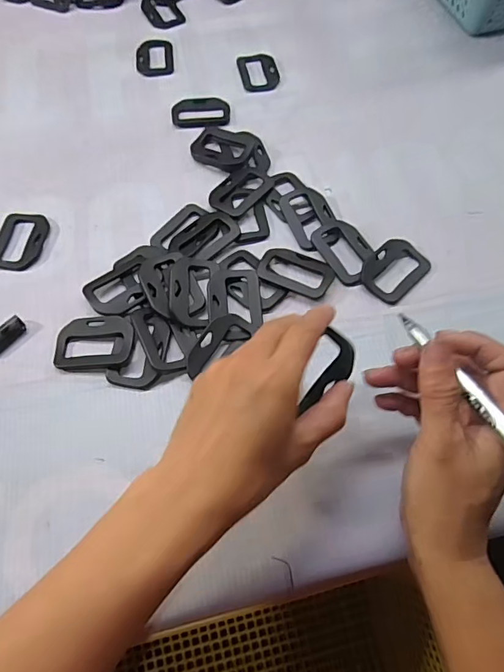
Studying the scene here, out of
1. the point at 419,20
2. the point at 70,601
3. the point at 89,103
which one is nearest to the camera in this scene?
the point at 70,601

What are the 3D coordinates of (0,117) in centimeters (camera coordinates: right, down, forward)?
(-26.8, -23.3, 50.2)

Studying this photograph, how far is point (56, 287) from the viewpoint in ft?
1.29

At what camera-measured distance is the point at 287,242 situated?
413 mm

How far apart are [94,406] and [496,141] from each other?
45.7cm

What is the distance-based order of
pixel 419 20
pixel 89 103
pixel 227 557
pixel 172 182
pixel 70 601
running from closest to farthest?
pixel 70 601, pixel 227 557, pixel 172 182, pixel 89 103, pixel 419 20

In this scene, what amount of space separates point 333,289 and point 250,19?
0.41 metres

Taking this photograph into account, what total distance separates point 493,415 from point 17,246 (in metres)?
0.39

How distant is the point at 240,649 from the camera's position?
0.38 metres

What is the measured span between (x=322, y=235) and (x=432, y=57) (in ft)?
0.97

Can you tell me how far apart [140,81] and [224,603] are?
51.3 centimetres

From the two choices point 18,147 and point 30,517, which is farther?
point 18,147

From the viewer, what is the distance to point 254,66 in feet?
1.73

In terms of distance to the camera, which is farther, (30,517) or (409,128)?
(409,128)

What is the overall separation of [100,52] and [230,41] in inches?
6.02

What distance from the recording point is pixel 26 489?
0.32 meters

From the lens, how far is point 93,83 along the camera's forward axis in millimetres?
521

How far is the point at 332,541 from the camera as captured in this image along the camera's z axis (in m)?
0.29

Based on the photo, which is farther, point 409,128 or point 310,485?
point 409,128

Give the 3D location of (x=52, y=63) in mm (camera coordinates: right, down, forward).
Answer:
(-229, -313, 542)

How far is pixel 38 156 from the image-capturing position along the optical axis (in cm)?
46.5

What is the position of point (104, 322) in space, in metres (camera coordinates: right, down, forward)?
(-0.115, -0.011, 0.367)

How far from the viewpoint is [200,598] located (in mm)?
280
